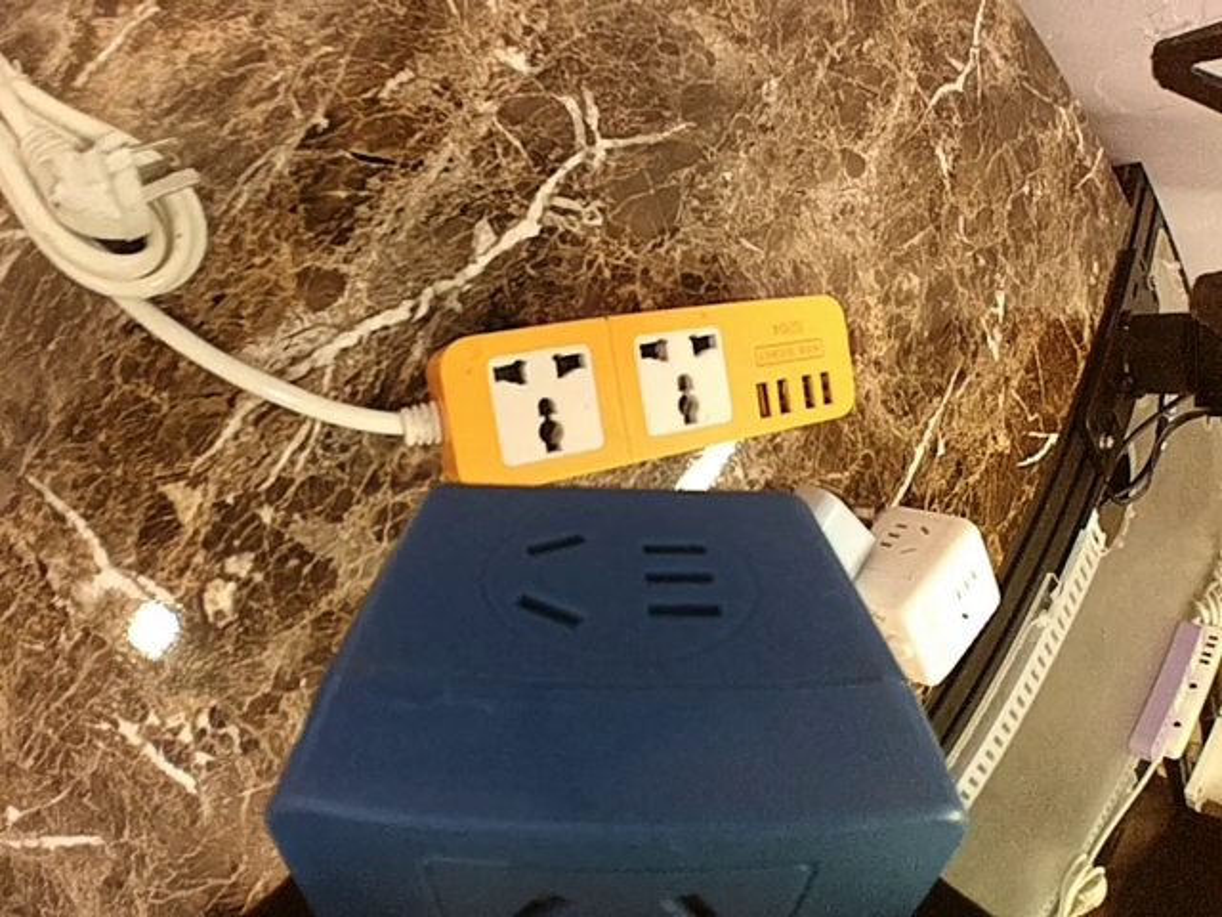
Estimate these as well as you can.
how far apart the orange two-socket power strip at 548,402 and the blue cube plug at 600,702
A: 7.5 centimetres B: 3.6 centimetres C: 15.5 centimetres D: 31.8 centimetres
C
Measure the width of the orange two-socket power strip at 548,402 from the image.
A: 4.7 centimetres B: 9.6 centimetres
A
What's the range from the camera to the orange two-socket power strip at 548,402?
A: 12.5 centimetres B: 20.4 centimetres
B
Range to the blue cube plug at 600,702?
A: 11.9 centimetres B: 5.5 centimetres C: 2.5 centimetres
B
